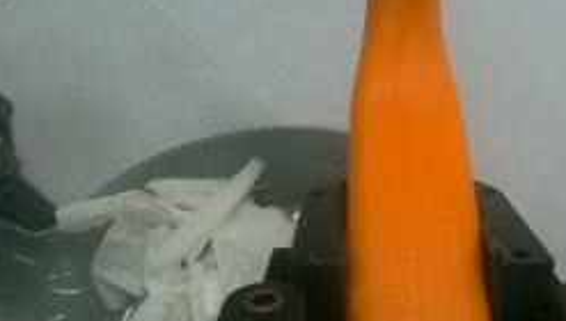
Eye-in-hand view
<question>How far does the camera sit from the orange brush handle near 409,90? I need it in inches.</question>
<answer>4.2 inches</answer>
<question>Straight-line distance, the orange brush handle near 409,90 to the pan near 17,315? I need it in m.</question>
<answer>0.153 metres</answer>
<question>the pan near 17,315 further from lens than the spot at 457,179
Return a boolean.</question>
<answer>True</answer>
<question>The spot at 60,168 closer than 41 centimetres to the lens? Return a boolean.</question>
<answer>True</answer>
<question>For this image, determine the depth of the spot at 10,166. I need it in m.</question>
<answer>0.193 metres</answer>
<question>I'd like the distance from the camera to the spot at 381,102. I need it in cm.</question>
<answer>10.5 centimetres</answer>
